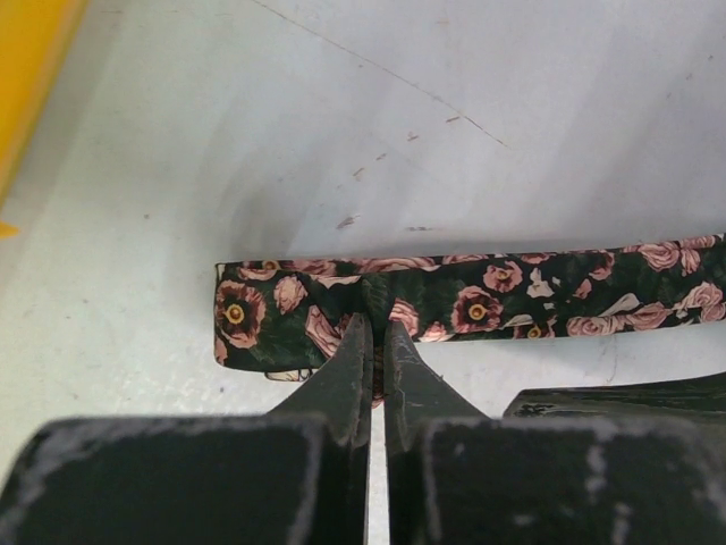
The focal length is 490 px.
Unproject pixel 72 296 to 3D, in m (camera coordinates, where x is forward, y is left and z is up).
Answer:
(0.178, 0.103, -0.009)

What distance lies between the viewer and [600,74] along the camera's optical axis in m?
0.21

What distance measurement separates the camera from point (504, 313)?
21.1 cm

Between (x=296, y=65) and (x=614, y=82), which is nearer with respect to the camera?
(x=296, y=65)

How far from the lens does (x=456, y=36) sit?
0.19 meters

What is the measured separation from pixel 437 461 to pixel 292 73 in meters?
0.17

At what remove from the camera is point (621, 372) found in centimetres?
25.4

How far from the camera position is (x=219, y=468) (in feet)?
0.11

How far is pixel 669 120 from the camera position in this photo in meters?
0.23

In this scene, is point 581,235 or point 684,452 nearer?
point 684,452

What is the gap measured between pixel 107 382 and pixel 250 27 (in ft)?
0.46

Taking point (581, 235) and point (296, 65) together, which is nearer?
point (296, 65)

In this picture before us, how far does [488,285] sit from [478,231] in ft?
0.08

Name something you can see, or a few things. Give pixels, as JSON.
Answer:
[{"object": "tie", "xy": [540, 290]}]

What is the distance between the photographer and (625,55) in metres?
0.22

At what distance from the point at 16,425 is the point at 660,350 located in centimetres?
29.9

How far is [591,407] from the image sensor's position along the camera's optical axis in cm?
17.3

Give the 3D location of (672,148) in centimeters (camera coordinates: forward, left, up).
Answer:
(23.3, -15.4, 6.2)
